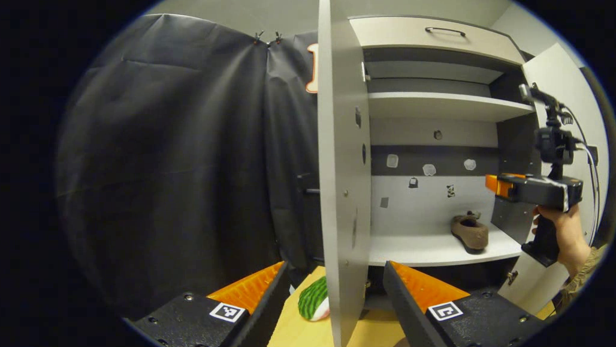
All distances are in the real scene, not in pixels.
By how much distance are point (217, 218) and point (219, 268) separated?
0.194 m

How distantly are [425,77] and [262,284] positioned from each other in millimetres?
713

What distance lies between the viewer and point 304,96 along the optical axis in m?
0.739

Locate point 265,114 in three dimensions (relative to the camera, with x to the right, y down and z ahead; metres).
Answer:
(-0.181, -0.277, 0.753)

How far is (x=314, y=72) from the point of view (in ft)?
2.334

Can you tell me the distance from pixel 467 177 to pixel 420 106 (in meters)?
0.367

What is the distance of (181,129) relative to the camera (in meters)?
0.448

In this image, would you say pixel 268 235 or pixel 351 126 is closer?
pixel 351 126

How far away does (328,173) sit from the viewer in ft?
0.553

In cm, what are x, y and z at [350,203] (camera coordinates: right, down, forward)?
(4.8, 3.9, 21.5)

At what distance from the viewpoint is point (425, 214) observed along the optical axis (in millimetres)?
575

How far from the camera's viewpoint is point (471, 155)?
0.478m

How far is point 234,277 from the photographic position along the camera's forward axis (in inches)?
21.97

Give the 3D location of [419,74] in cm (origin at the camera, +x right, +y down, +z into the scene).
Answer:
(34.0, -36.9, 46.4)

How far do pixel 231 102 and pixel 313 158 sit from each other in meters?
0.394

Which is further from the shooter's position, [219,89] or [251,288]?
[219,89]

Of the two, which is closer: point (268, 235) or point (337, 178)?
point (337, 178)

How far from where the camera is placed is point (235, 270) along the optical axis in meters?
0.571

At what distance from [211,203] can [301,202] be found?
0.372 metres

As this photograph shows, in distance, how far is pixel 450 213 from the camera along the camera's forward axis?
1.749ft

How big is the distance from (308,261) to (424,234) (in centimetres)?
56.3

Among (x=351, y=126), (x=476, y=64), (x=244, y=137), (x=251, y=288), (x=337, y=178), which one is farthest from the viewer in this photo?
(x=244, y=137)

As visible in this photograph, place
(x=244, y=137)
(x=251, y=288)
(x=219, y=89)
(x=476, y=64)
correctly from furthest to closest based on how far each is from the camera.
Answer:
(x=244, y=137)
(x=219, y=89)
(x=476, y=64)
(x=251, y=288)
